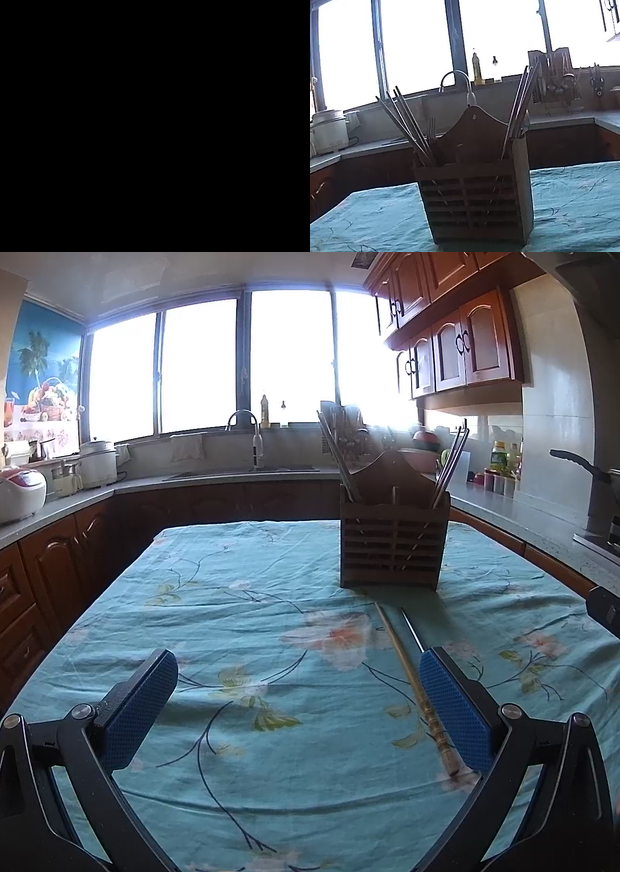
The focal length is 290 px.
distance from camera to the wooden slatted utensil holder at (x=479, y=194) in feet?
1.2 feet.

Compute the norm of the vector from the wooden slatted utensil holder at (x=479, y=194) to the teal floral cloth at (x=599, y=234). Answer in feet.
0.5 feet.

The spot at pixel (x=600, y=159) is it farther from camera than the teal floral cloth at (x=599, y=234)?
Yes.

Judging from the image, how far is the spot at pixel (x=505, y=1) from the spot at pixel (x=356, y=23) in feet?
4.1 feet.

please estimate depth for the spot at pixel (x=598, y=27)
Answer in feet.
6.1 feet.

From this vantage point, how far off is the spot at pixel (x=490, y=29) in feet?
6.9 feet.

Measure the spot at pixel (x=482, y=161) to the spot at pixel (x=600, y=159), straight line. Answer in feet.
3.4 feet.

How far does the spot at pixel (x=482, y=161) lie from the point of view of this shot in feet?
1.2 feet.

